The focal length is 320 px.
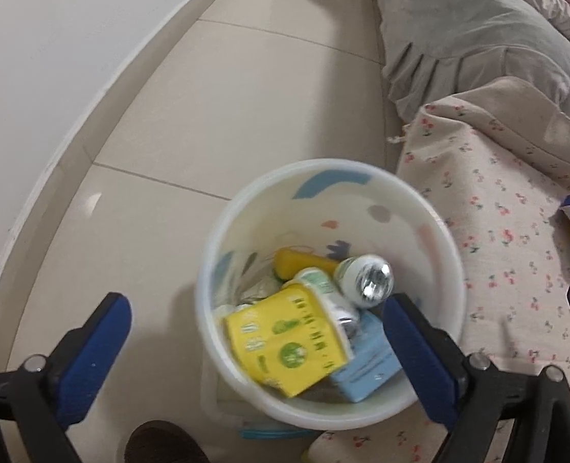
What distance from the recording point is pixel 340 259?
0.358 meters

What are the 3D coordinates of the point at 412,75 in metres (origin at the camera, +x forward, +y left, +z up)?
(0.519, -0.254, 0.295)

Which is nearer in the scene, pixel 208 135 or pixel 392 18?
pixel 208 135

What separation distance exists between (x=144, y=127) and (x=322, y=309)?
1.797 feet

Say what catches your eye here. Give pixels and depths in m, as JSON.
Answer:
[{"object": "cherry-print bed cover", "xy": [520, 257], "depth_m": 0.223}, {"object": "tiled floor", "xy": [249, 94], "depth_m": 0.657}]

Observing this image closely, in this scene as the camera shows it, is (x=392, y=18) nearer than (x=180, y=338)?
No

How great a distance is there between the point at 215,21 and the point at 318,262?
2.737ft

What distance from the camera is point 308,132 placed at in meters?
0.640

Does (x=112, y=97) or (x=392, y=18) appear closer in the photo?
(x=112, y=97)

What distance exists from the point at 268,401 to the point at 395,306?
103 mm

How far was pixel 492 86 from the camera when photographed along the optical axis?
24.6cm

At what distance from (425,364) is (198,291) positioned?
0.138 m

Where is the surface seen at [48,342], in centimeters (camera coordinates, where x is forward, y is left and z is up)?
(37.8, 37.2, -18.8)

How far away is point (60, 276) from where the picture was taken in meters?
0.423

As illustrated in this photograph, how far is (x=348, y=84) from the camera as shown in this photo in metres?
0.741

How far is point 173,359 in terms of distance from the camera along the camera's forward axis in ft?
1.382

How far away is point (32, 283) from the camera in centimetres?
40.2

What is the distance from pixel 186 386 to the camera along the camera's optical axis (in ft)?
1.341
